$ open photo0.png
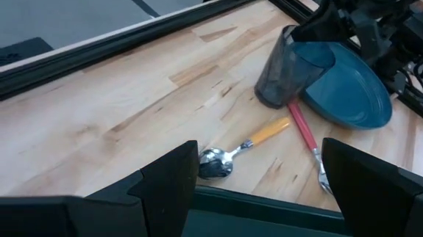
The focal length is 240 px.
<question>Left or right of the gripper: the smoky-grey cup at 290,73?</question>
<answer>right</answer>
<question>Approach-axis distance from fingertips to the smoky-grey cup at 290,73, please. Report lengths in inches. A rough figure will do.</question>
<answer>approx. 10 in</answer>
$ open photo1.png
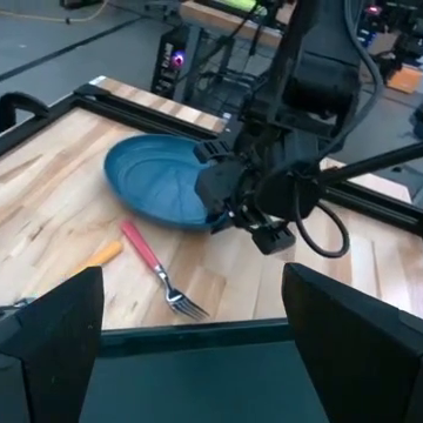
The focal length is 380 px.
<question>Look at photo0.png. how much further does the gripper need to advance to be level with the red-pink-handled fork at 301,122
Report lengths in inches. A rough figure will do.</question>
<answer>approx. 11 in</answer>
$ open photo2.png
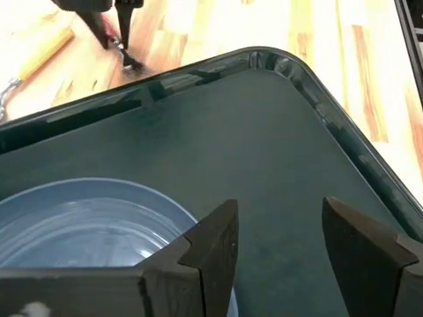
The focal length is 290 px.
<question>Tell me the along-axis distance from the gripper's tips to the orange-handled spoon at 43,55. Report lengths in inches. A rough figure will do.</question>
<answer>approx. 11 in</answer>
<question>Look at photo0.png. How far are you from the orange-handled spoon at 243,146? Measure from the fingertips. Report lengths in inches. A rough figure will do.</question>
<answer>approx. 9 in</answer>
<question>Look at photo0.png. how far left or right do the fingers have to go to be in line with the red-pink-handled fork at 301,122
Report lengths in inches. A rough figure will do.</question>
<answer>right by 4 in</answer>
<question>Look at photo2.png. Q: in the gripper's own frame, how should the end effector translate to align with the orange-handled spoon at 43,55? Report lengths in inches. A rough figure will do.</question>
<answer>left by 11 in, up by 2 in</answer>
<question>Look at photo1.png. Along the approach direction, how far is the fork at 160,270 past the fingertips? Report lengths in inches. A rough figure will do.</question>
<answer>approx. 14 in</answer>
